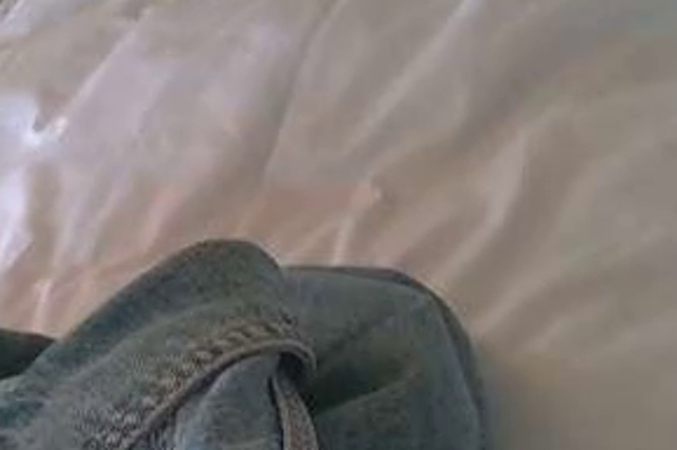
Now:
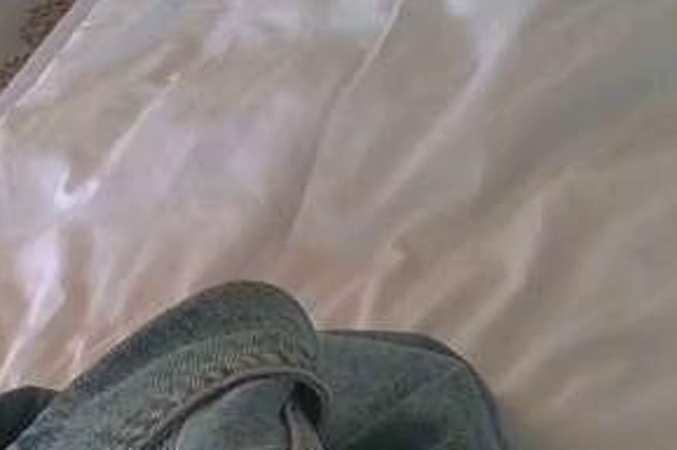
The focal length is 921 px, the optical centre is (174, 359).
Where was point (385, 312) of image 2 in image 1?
[361, 251]
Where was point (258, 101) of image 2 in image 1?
[234, 35]
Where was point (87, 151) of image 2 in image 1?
[57, 88]
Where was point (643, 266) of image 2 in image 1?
[629, 203]
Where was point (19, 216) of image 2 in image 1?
out of view
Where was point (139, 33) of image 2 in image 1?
out of view
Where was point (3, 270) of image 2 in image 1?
out of view
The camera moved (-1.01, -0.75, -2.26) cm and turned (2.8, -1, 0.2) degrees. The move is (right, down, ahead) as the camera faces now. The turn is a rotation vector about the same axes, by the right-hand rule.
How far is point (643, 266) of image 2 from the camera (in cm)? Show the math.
Same point in image 1: (629, 203)
Lens distortion: small
Without the rotation = (629, 203) rotated by (-2.8, 1, -0.2) degrees = (645, 246)
Disparity in y = 246 - 266 = -20 px
Pixels from centre = 246 - 359 = -113 px
Depth = (focal length * move down - pixels from centre * move ahead) / disparity = (921 * (-0.75) - (-113) * (-2.26)) / (-20) = (-690.75 - 255.38) / (-20) = -946.13 / (-20) = 47.3 cm
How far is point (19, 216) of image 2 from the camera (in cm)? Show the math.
Same point in image 1: out of view, so can't triangulate
Depth by eye: about 82.2 cm
